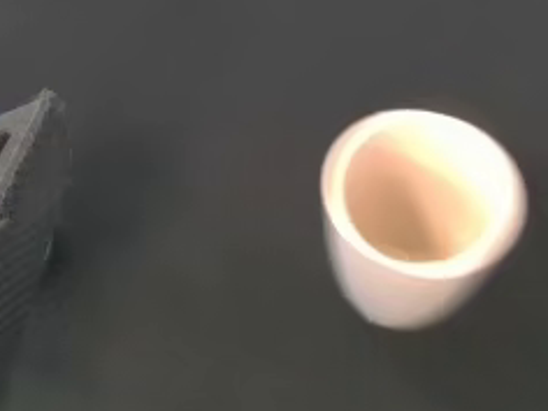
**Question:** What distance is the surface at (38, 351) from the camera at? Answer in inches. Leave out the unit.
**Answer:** 15.7

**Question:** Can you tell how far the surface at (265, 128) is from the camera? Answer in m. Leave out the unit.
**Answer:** 0.459

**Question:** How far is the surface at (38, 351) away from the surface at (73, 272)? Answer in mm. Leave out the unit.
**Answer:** 46

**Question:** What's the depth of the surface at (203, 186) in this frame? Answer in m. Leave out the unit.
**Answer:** 0.441

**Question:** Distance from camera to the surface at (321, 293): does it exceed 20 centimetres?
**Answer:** Yes.

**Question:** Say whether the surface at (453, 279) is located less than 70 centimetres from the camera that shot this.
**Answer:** Yes.

